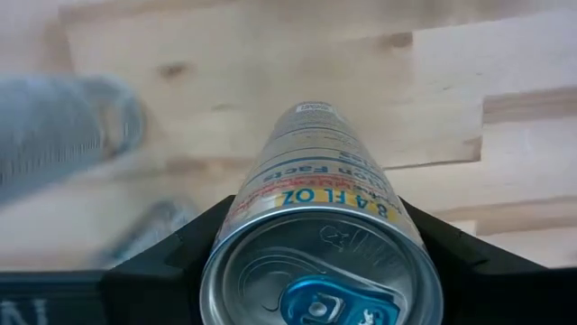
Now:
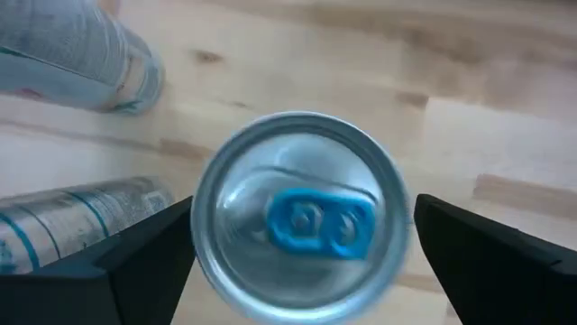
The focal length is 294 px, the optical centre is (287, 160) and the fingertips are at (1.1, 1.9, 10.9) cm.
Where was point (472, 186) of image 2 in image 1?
[480, 112]
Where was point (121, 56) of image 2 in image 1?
[92, 114]
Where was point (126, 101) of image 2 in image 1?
[118, 147]
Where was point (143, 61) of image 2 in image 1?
[115, 103]
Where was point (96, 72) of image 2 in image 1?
[76, 147]
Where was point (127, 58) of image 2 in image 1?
[97, 112]
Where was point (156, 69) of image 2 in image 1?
[130, 101]
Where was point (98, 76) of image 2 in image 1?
[81, 148]
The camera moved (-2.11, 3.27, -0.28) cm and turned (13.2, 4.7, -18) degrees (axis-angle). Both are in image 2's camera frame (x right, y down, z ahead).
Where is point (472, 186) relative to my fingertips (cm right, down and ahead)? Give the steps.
In image 1: (480, 112)
Lens distortion: small
Corrected for the turn = (480, 112) rotated by (-13.2, -4.7, 18) degrees = (444, 236)
Shift in y = 236 - 186 = 50 px
Pixels from centre = 236 - 160 = 76 px
Depth = (focal length × move down - pixels from centre × move ahead) / shift = (294 × 3.27 - 76 × (-0.28)) / 50 = (961.38 - (-21.28)) / 50 = 982.66 / 50 = 19.7 cm
Right of the camera ≈ 12.6 cm
Down from the camera ≈ 1.7 cm
From the fingertips = (right, down, depth) - fingertips = (12.6, 1.7, 19.7) - (1.1, 1.9, 10.9) = (11.5, -0.2, 8.8) cm
Between the fingers? no
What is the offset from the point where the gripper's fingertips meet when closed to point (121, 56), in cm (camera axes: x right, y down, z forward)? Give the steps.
In image 1: (92, 114)
Lens distortion: small
Corrected for the turn = (92, 114) rotated by (-13.2, -4.7, 18) degrees = (77, 117)
Shift in y = 117 - 56 = 61 px
Pixels from centre = 117 - 160 = -43 px
Depth = (focal length × move down - pixels from centre × move ahead) / shift = (294 × 3.27 - (-43) × (-0.28)) / 61 = (961.38 - 12.04) / 61 = 949.34 / 61 = 15.6 cm
Right of the camera = (x - centre x) × depth / focal length = (121 - 287) × 15.6 / 294 = -8.8 cm
Down from the camera = (y - centre y) × depth / focal length = (56 - 160) × 15.6 / 294 = -5.5 cm
From the fingertips = (right, down, depth) - fingertips = (-8.8, -5.5, 15.6) - (1.1, 1.9, 10.9) = (-9.9, -7.4, 4.7) cm
Between the fingers? no
